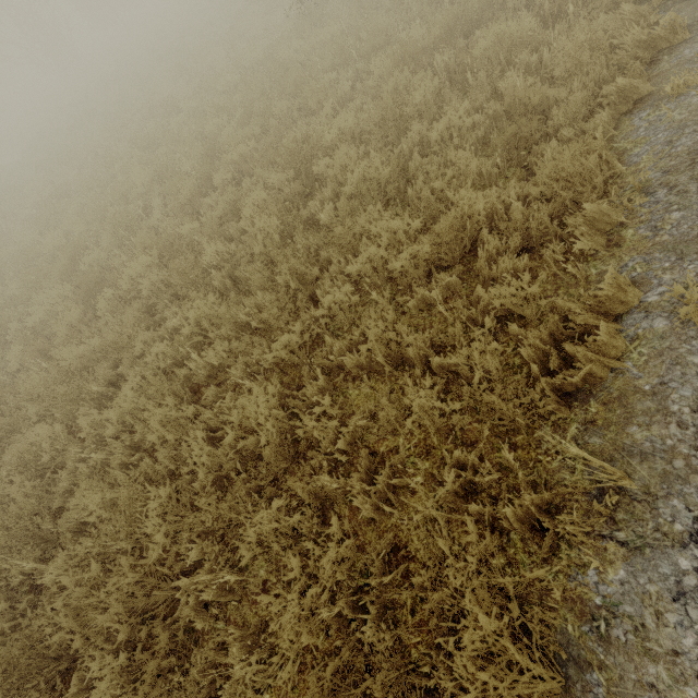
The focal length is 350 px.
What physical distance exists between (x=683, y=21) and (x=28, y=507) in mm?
8776

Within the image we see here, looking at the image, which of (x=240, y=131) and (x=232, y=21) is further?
(x=232, y=21)

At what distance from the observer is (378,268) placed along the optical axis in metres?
3.96

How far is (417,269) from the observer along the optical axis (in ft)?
12.4

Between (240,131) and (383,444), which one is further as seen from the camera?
(240,131)

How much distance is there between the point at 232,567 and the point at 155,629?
703 mm

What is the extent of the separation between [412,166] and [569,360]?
131 inches

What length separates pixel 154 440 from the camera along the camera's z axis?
3.67 metres

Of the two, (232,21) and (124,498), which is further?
(232,21)

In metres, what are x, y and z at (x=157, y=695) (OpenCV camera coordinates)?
(-1.42, 2.56, 2.58)

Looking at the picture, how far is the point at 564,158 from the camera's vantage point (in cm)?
338

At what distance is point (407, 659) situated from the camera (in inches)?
92.3

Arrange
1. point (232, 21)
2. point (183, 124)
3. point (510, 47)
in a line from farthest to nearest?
point (232, 21), point (183, 124), point (510, 47)

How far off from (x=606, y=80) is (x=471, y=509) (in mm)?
4942

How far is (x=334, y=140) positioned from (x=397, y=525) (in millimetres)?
5483

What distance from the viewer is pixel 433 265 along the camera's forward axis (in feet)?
12.7

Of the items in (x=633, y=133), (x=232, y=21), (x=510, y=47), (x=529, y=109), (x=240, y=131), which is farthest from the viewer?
(x=232, y=21)

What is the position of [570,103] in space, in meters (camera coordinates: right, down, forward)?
(2.47, -2.74, 3.89)

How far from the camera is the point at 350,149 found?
5332mm

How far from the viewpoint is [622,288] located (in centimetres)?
256

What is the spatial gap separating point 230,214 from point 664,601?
273 inches

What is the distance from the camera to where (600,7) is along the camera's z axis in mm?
4758

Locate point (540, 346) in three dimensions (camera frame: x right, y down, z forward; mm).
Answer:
(1509, -21, 2752)
